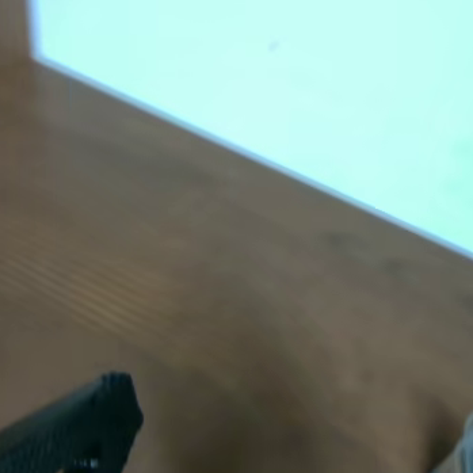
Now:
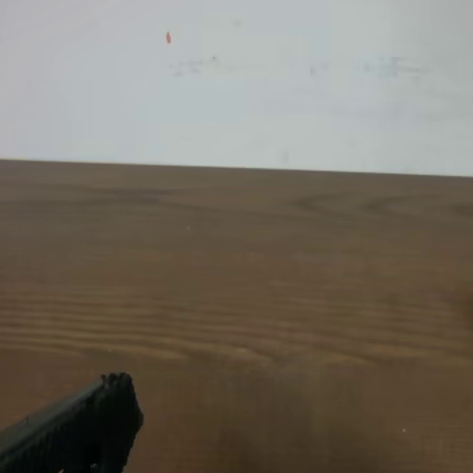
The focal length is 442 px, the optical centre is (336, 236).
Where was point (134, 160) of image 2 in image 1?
[203, 132]
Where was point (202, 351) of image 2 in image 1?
[200, 368]
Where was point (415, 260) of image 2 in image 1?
[402, 342]
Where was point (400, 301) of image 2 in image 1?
[373, 380]
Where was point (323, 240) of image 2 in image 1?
[334, 289]
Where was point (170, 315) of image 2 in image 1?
[185, 320]
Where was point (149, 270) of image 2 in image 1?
[182, 266]
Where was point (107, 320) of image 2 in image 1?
[135, 306]
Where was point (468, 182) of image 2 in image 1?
out of view
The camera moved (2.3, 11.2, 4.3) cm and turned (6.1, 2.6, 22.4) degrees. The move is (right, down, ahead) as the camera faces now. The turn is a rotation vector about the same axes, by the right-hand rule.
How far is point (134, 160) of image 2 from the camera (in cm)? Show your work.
Same point in image 1: (203, 132)
Lens distortion: small
Without the rotation = (203, 132) rotated by (-6.1, -2.6, -22.4) degrees = (162, 240)
Shift in y = 240 − 160 = 80 px
Pixels from centre = 240 − 236 = 4 px
Depth = (focal length × move down − pixels from centre × move ahead) / shift = (442 × 11.2 − 4 × 4.3) / 80 = (4950.4 − 17.2) / 80 = 4933.2 / 80 = 61.7 cm
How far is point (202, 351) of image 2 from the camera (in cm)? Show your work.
Same point in image 1: (200, 368)
Lens distortion: small
Without the rotation = (200, 368) rotated by (-6.1, -2.6, -22.4) degrees = (245, 471)
Shift in y = 471 − 351 = 120 px
Pixels from centre = 471 − 236 = 235 px
Depth = (focal length × move down − pixels from centre × move ahead) / shift = (442 × 11.2 − 235 × 4.3) / 120 = (4950.4 − 1010.5) / 120 = 3939.9 / 120 = 32.8 cm
